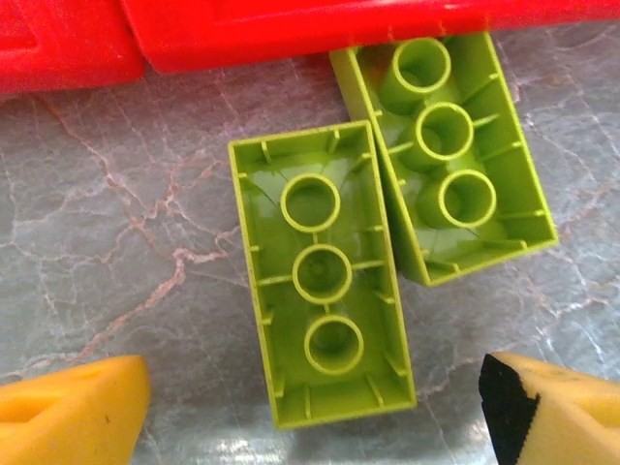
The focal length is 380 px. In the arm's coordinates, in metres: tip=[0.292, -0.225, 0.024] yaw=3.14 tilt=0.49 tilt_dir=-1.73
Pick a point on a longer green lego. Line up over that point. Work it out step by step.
Longer green lego: at (468, 210)
Where the gripper would land: (308, 367)
Gap right in the picture ≈ 0.039 m
Gap up in the picture ≈ 0.039 m
Picture right, in the arm's axes = (cos(yaw), sin(yaw)) = (cos(3.14), sin(3.14)) = (-1.000, 0.002)
Picture up, in the arm's axes = (-sin(yaw), cos(yaw)) = (-0.002, -1.000)
Move = gap right × picture right + gap up × picture up = 0.039 × (-1.000, 0.002) + 0.039 × (-0.002, -1.000) = (-0.039, -0.039) m
Goal = tip + move = (0.292, -0.225) + (-0.039, -0.039) = (0.253, -0.264) m
Length of the move = √((-0.039)² + (-0.039)²) = 0.055 m
Lined up to begin with (within 0.02 m)? 0.055 ≥ 0.02, so no
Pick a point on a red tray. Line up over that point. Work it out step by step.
Red tray: at (184, 34)
Where the gripper would land: (308, 367)
Gap right in the picture ≈ -0.023 m
Gap up in the picture ≈ 0.070 m
Picture right, in the arm's axes = (cos(yaw), sin(yaw)) = (cos(3.14), sin(3.14)) = (-1.000, 0.002)
Picture up, in the arm's axes = (-sin(yaw), cos(yaw)) = (-0.002, -1.000)
Move = gap right × picture right + gap up × picture up = -0.023 × (-1.000, 0.002) + 0.070 × (-0.002, -1.000) = (0.023, -0.070) m
Goal = tip + move = (0.292, -0.225) + (0.023, -0.070) = (0.315, -0.295) m
Length of the move = √(0.023² + (-0.070)²) = 0.074 m
Lined up to begin with (within 0.02 m)? 0.074 ≥ 0.02, so no
